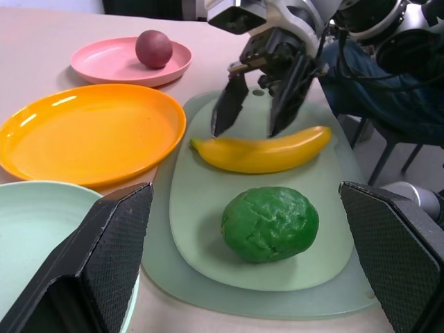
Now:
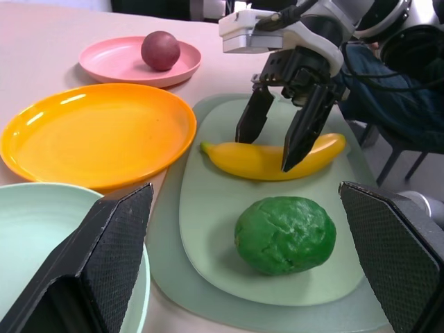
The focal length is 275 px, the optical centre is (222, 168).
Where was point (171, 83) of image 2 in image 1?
[162, 82]
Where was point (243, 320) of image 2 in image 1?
[231, 305]
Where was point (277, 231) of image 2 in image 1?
[260, 219]
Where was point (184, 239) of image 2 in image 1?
[174, 231]
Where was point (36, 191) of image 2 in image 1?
[30, 189]
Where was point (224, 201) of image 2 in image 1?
[213, 194]
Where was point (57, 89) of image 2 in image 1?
[50, 92]
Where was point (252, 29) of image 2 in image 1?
moved
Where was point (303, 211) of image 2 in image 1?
[285, 200]
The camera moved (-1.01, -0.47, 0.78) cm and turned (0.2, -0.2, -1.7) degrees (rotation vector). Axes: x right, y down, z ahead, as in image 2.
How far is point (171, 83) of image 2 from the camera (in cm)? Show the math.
In image 1: (162, 82)
Lens distortion: small
With the camera's turn undone = (162, 82) rotated by (-0.2, 0.2, 1.7) degrees = (166, 81)
Shift in x = 166 − 171 = -5 px, too small to triangulate
Estimated depth ≈ 41.6 cm
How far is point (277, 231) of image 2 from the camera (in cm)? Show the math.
In image 1: (260, 219)
Lens distortion: small
With the camera's turn undone = (260, 219) rotated by (-0.2, 0.2, 1.7) degrees = (259, 221)
Shift in x = 259 − 277 = -18 px
Pixels from centre = 259 − 222 = 37 px
Depth = (focal length × move right − pixels from centre × move ahead) ÷ shift = (275 × (-1.01) − 37 × 0.78) ÷ (-18) = (-277.75 − 28.86) ÷ (-18) = -306.61 ÷ (-18) = 17.0 cm
